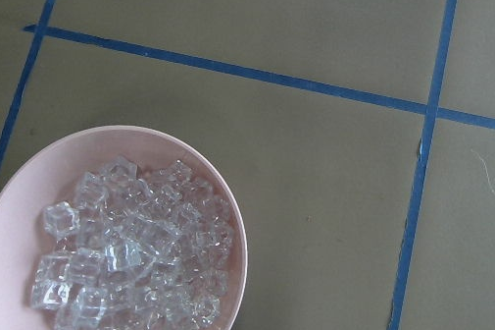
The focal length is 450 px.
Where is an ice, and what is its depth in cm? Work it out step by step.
Location: (60, 216)
Edge pixels: (56, 205), (66, 235)
Size in the image = √((66 − 56)² + (235 − 205)²) = 32 px
True size ≈ 2.8 cm
Distance from the camera = focal length × true size / size in the image = 450 × 2.8 / 32 = 39.4 cm
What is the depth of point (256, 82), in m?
0.452
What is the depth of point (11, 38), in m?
0.464
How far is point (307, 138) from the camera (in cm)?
44.2
